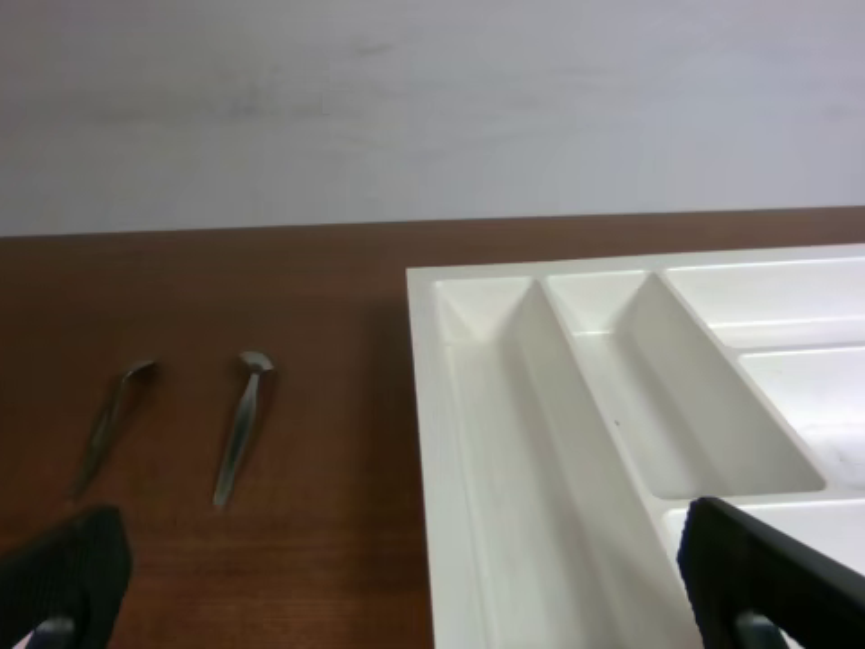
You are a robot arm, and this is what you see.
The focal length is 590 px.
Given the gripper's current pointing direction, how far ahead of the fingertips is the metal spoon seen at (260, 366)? About 28.6 cm
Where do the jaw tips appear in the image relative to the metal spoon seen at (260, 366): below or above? Below
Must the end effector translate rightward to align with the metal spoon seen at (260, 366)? Nope
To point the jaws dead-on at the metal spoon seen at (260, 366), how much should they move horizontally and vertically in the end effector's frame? Left by 10.5 cm; down by 13.4 cm
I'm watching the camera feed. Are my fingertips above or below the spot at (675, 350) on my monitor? Below
